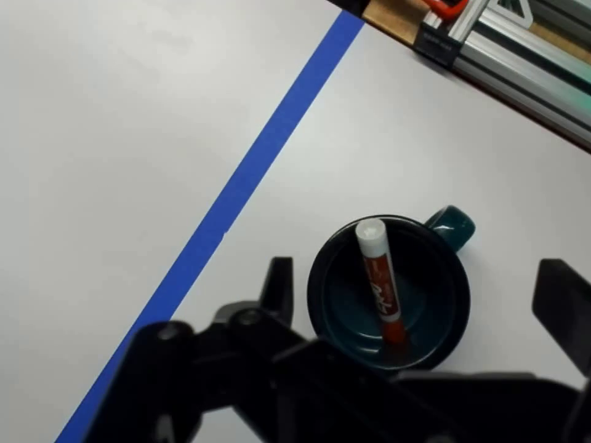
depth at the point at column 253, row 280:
383 mm
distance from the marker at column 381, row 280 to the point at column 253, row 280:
129 mm
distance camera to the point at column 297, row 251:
382 mm
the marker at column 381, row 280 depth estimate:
291 mm
